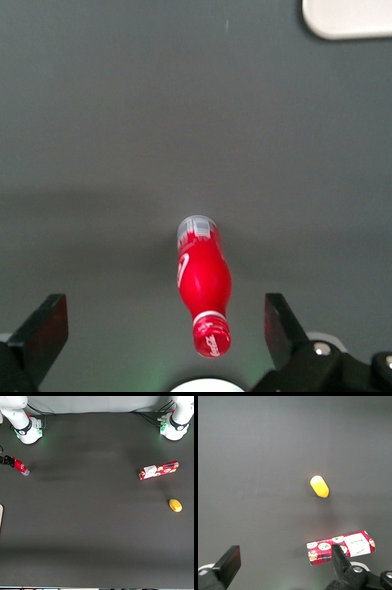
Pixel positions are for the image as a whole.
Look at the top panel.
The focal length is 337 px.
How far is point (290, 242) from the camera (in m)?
0.429
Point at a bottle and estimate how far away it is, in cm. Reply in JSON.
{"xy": [202, 290], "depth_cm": 28.8}
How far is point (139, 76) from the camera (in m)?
0.361
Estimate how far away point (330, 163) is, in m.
0.399
